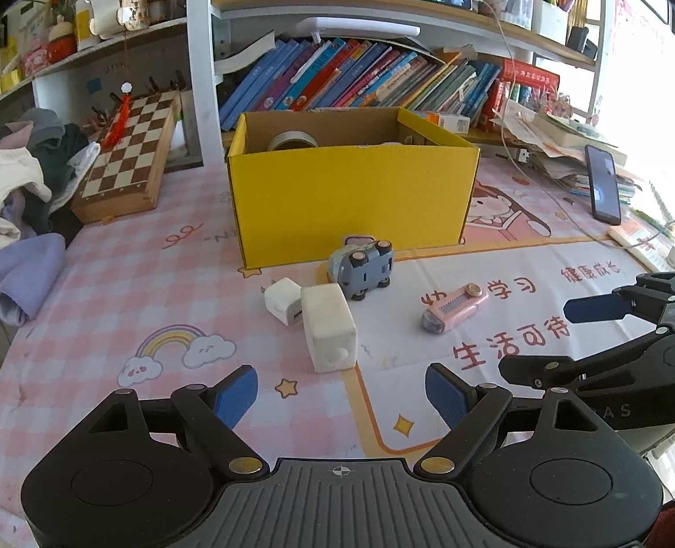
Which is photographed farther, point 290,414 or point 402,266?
point 402,266

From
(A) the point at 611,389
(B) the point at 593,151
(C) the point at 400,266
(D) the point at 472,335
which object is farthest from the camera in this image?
(B) the point at 593,151

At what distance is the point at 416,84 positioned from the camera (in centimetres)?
62.0

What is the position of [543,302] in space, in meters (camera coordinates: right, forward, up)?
(0.212, 0.289, -0.027)

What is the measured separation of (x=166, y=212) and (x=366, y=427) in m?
0.399

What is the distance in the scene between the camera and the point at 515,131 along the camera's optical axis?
552 mm

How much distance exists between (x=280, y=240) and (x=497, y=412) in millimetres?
260

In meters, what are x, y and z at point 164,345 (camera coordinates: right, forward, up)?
(-0.145, 0.243, -0.058)

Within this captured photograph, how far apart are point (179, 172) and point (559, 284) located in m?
0.631

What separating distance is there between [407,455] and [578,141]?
663 millimetres

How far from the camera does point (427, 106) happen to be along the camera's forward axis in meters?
0.652

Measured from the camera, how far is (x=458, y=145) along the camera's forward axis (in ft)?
1.042

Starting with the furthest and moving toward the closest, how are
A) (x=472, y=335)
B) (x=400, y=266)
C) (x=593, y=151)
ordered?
1. (x=593, y=151)
2. (x=400, y=266)
3. (x=472, y=335)

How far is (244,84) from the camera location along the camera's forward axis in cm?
56.3

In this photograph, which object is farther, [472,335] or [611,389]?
[472,335]

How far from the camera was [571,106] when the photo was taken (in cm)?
65.0

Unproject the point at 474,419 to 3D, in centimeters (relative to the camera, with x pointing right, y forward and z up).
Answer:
(3.6, 7.4, -3.7)

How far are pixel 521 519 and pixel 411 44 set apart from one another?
779 millimetres

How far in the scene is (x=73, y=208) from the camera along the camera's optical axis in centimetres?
38.1

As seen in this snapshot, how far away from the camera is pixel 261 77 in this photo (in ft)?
1.839

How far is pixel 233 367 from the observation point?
0.230m

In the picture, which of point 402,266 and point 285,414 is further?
point 402,266
